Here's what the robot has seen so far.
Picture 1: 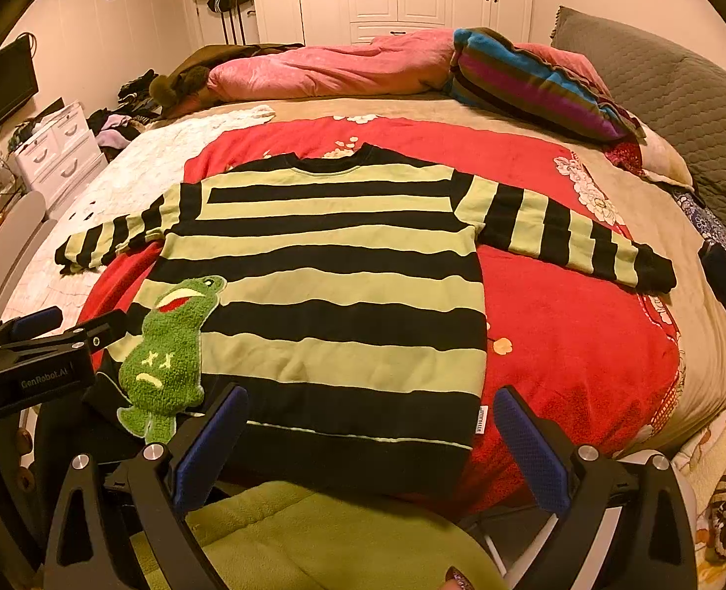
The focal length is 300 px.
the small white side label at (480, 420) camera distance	8.6 inches
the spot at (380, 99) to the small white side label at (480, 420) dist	35.3 inches
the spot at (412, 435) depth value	8.6 inches
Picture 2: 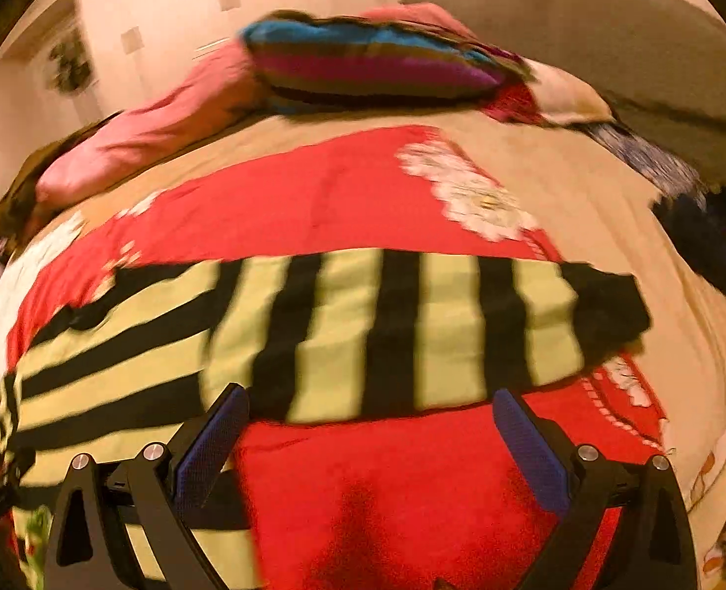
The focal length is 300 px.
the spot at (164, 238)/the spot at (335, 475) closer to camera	The spot at (335, 475)
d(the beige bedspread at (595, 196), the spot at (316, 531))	20.2 inches
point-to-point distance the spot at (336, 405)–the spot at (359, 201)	9.1 inches
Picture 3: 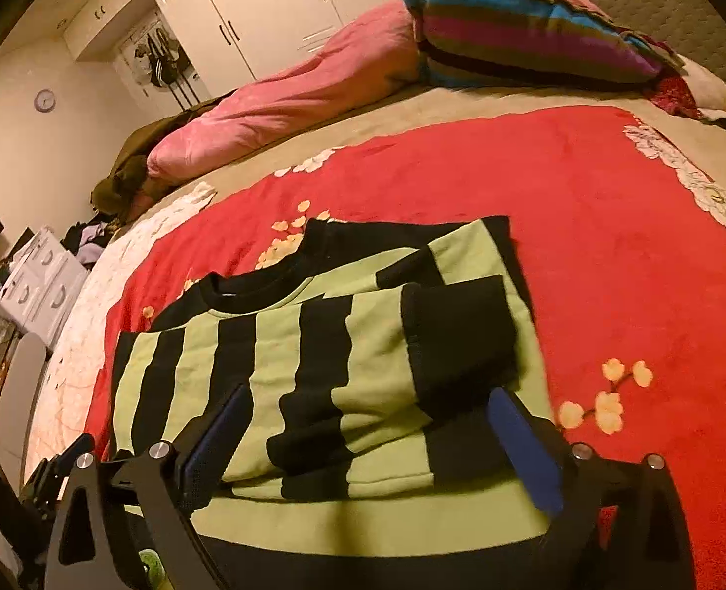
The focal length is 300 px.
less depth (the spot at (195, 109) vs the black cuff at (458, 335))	The black cuff at (458, 335)
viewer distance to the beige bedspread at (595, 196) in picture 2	13.2 inches
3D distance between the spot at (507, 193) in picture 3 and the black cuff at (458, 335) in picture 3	6.9 inches
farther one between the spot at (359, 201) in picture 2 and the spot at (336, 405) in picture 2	The spot at (359, 201) in picture 2
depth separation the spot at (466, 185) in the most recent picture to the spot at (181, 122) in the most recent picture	21.1 inches
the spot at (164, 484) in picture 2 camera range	2.2 inches
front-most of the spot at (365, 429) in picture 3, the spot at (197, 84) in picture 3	The spot at (365, 429) in picture 3
